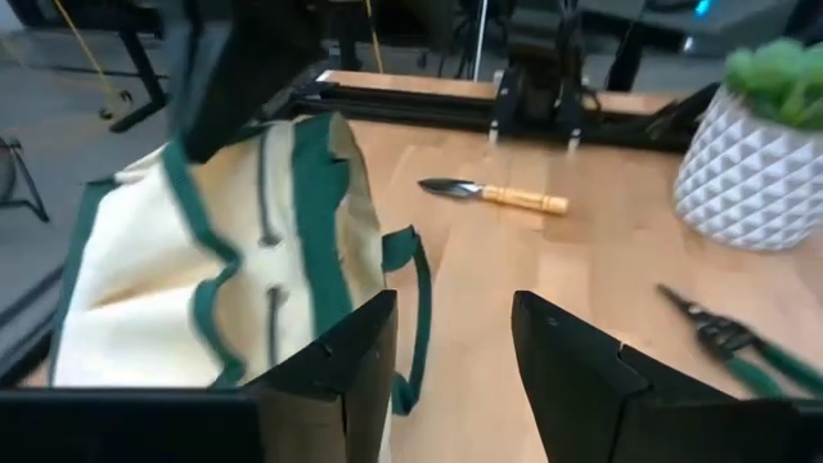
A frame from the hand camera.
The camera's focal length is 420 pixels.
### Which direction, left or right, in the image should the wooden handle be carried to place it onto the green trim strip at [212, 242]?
Left

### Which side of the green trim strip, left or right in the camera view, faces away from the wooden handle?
Left

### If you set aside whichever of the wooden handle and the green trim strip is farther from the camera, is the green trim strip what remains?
Yes

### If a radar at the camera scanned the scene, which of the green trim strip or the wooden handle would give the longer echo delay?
The wooden handle

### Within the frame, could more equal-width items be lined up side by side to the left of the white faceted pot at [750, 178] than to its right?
Yes

